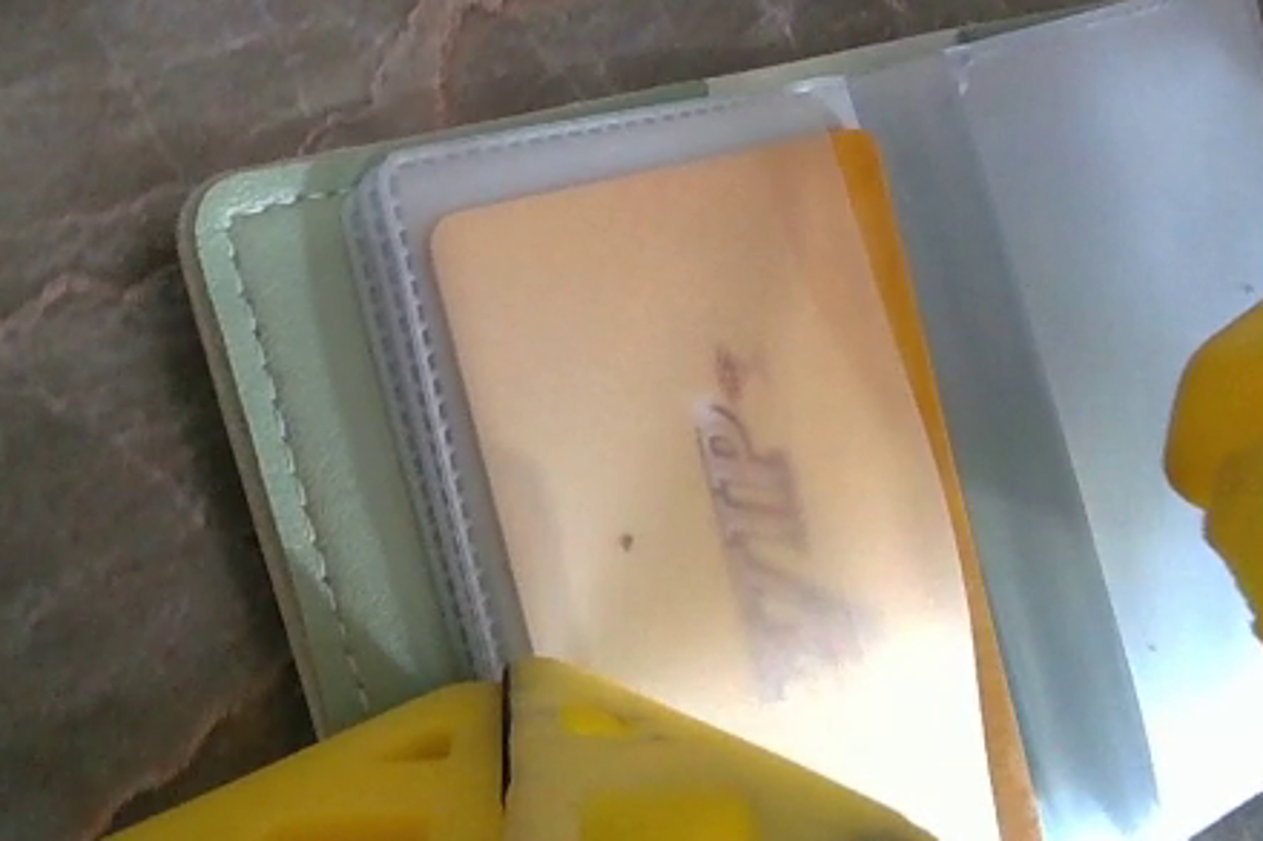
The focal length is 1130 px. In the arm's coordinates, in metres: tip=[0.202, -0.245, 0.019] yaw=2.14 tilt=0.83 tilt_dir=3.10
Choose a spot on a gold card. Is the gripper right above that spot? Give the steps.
Gold card: pixel (707, 452)
Where the gripper would land: (468, 713)
Error right in the picture ≈ 0.018 m
Error up in the picture ≈ 0.023 m
Picture right, in the arm's axes = (cos(yaw), sin(yaw)) = (cos(2.14), sin(2.14)) = (-0.539, 0.842)
Picture up, in the arm's axes = (-sin(yaw), cos(yaw)) = (-0.842, -0.539)
Move = error right × picture right + error up × picture up = 0.018 × (-0.539, 0.842) + 0.023 × (-0.842, -0.539) = (-0.029, 0.003) m
New position = tip + move = (0.202, -0.245) + (-0.029, 0.003) = (0.173, -0.242) m
Length of the move = √((-0.029)² + 0.003²) = 0.029 m
Lined up (within 0.02 m)? 0.029 ≥ 0.02, so no
